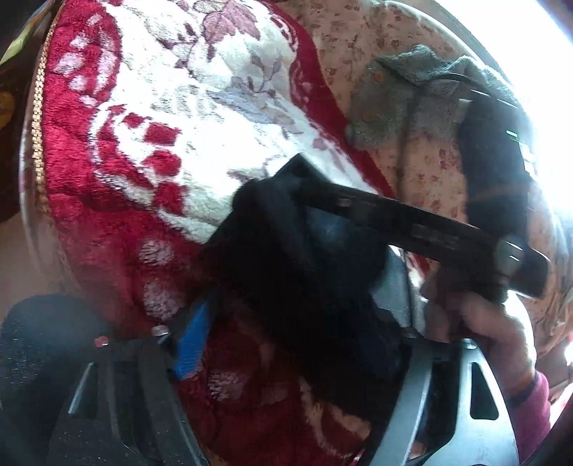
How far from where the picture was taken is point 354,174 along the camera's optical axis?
1.078 feet

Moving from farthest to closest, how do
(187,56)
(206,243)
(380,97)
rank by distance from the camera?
(380,97)
(187,56)
(206,243)

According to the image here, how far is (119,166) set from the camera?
0.341 feet

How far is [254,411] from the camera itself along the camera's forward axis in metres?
0.09

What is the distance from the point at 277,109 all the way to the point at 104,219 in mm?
280

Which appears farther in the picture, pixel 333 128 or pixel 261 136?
pixel 333 128

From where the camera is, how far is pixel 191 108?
0.550ft

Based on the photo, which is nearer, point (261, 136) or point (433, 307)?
point (433, 307)

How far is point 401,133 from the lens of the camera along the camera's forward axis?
378mm

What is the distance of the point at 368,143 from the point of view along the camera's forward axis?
0.40m

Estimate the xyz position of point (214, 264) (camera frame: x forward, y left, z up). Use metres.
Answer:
(0.116, 0.038, -0.016)

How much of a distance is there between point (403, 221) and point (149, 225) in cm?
12.5

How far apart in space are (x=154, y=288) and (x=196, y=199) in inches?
2.33

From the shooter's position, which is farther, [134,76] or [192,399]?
[134,76]

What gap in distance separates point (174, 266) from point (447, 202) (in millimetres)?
544

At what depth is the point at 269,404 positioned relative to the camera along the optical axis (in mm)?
98

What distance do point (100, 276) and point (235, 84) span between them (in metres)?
0.28

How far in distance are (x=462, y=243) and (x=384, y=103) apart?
436 mm

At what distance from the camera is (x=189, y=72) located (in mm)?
188

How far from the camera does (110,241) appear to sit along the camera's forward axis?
0.289ft

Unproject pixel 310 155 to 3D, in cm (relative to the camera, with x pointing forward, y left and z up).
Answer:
(24.8, -3.2, 9.4)

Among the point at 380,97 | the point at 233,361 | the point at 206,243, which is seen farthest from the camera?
the point at 380,97

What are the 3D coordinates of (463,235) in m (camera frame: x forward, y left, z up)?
(0.070, -0.075, -0.001)
